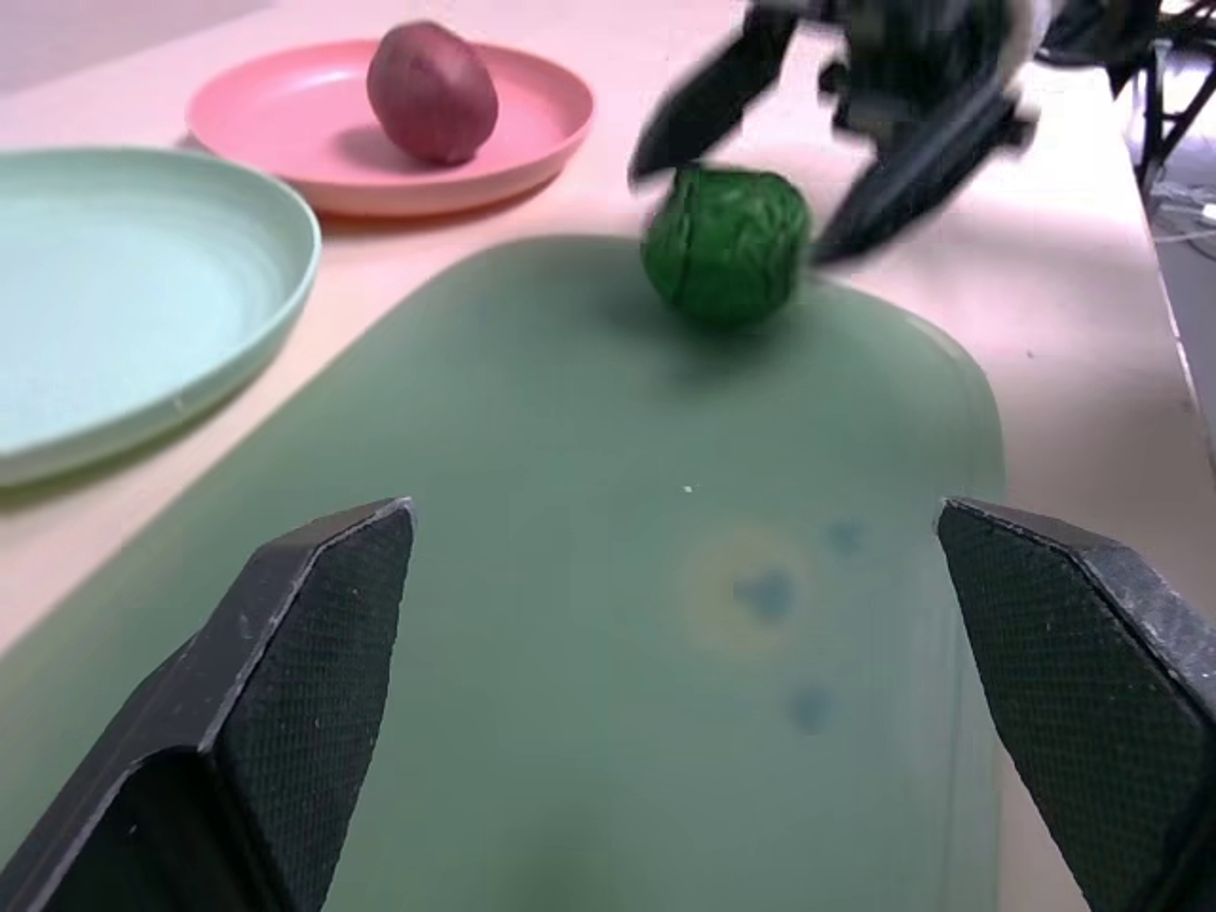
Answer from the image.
**Question:** need width of the green ball at (724, 246)
I need it in centimetres.
**Answer:** 5.1

